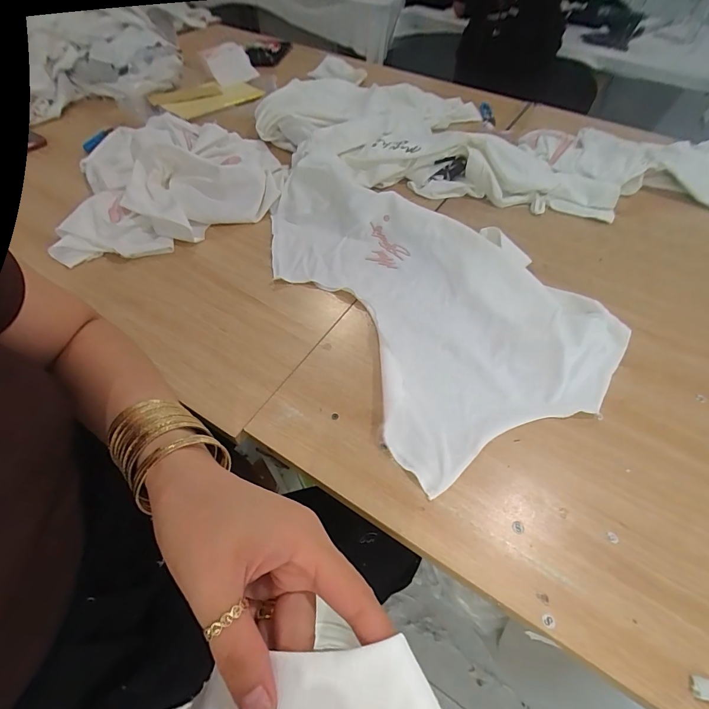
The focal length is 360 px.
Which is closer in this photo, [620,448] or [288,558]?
[288,558]

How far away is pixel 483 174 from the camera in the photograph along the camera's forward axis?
670mm

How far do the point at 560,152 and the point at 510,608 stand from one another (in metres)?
0.772

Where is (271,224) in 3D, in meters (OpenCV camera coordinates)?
(-0.152, -0.239, 0.656)

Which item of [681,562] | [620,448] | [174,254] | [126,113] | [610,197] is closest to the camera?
[681,562]

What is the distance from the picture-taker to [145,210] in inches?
23.38

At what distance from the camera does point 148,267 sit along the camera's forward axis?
1.896ft

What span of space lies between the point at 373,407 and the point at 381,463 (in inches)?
2.73

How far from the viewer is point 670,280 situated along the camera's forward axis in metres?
0.569

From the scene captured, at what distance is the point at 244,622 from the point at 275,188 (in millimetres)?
670

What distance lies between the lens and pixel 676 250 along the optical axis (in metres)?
0.619

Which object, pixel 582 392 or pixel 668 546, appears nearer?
pixel 668 546

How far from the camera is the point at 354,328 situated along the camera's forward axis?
510mm

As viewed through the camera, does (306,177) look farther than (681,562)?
Yes

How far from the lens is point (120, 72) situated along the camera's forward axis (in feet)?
3.099

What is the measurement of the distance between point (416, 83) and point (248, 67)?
53.8 centimetres

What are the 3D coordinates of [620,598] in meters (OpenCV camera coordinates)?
(0.242, 0.222, 0.326)

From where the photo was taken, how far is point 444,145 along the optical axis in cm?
66.9

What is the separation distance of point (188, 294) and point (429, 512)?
0.454m

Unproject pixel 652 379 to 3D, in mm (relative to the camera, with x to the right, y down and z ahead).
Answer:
(391, 33, 471)

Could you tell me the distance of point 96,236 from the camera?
59.6cm

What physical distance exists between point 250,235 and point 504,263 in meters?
0.433

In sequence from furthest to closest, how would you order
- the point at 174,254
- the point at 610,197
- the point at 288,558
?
the point at 610,197 > the point at 174,254 > the point at 288,558
